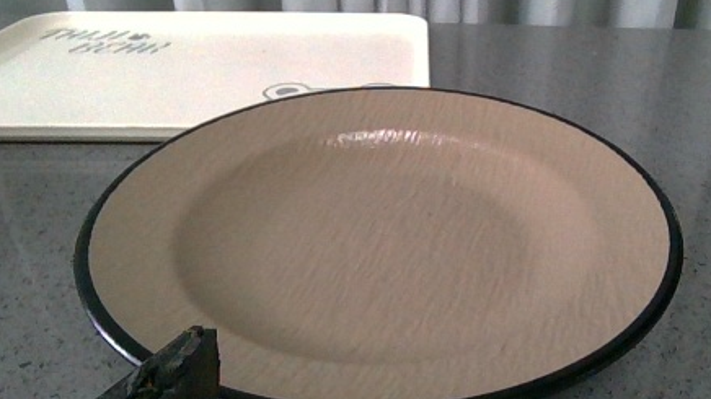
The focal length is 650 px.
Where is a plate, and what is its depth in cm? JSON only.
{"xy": [398, 254], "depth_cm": 27.8}
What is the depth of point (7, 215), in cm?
33.4
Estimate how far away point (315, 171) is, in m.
0.32
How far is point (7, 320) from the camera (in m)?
0.26
